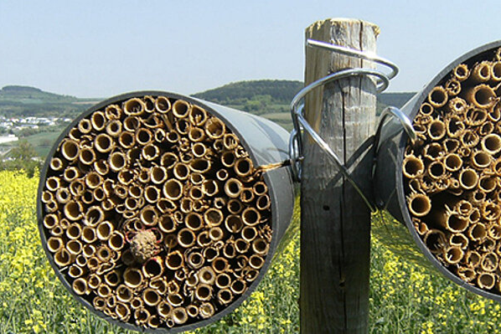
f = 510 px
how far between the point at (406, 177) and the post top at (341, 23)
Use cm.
10.7
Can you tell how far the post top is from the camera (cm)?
30.5
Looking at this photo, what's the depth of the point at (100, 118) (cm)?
28.5
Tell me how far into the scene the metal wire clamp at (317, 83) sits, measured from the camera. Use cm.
30.3
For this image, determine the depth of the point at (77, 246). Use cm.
28.4
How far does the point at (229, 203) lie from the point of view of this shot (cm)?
27.6
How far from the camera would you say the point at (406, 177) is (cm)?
25.9
